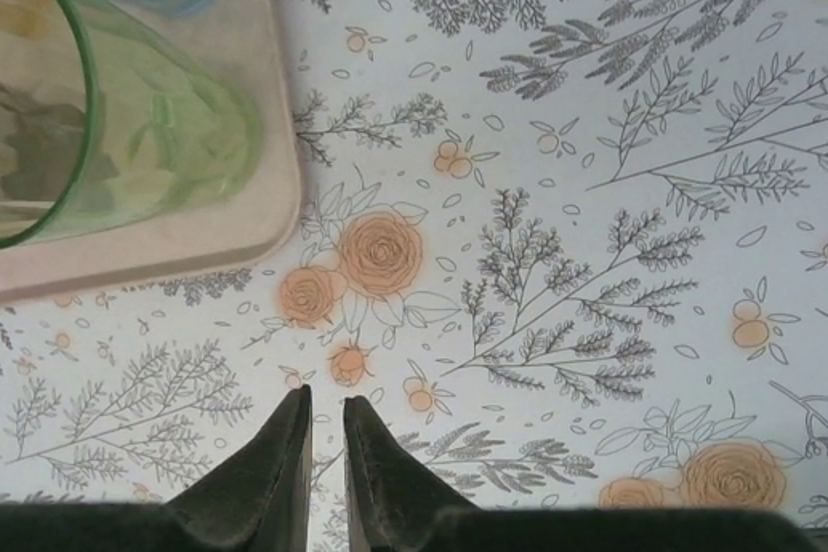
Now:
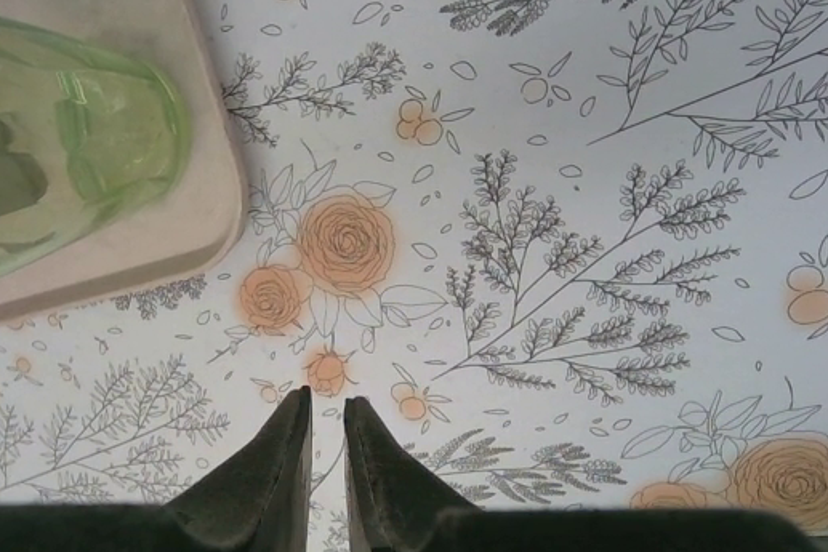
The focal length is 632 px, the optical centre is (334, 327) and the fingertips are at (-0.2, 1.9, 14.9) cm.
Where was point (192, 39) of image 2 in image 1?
[278, 70]
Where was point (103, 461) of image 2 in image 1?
[123, 437]
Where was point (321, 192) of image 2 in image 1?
[364, 208]
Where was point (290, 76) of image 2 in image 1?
[351, 111]
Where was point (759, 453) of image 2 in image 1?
[707, 455]
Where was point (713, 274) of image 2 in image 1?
[677, 301]
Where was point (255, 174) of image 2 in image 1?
[310, 188]
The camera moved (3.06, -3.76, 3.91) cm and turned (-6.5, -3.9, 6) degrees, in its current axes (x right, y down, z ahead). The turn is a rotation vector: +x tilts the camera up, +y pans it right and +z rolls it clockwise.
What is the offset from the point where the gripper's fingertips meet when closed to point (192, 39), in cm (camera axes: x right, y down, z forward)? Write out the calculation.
In image 1: (278, 70)
Lens distortion: small
Corrected for the turn = (278, 70) rotated by (6.5, 3.9, -6) degrees = (288, -11)
Disparity in x = 288 - 192 = 96 px
Pixels from centre = 288 - 334 = -46 px
Depth = (focal length * move right - pixels from centre * move ahead) / disparity = (632 * 3.06 - (-46) * 3.91) / 96 = (1933.92 - (-179.86)) / 96 = 2113.78 / 96 = 22.0 cm
Right of the camera = (x - centre x) * depth / focal length = (192 - 334) * 22.0 / 632 = -4.9 cm
Down from the camera = (y - centre y) * depth / focal length = (39 - 327) * 22.0 / 632 = -10.0 cm
From the fingertips = (right, down, depth) - fingertips = (-4.9, -10.0, 22.0) - (-0.2, 1.9, 14.9) = (-4.7, -11.9, 7.1) cm
Would closing now pinch that exact spot? no
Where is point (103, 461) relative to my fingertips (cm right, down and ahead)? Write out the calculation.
In image 1: (123, 437)
Lens distortion: small
Corrected for the turn = (123, 437) rotated by (6.5, 3.9, -6) degrees = (181, 381)
Disparity in y = 381 - 461 = -80 px
Pixels from centre = 381 - 327 = 54 px
Depth = (focal length * move down - pixels from centre * move ahead) / disparity = (632 * (-3.76) - 54 * 3.91) / (-80) = (-2376.32 - 211.14) / (-80) = -2587.46 / (-80) = 32.3 cm
Right of the camera = (x - centre x) * depth / focal length = (103 - 334) * 32.3 / 632 = -11.8 cm
Down from the camera = (y - centre y) * depth / focal length = (461 - 327) * 32.3 / 632 = 6.8 cm
From the fingertips = (right, down, depth) - fingertips = (-11.8, 6.8, 32.3) - (-0.2, 1.9, 14.9) = (-11.6, 4.9, 17.4) cm
Would closing now pinch that exact spot? no
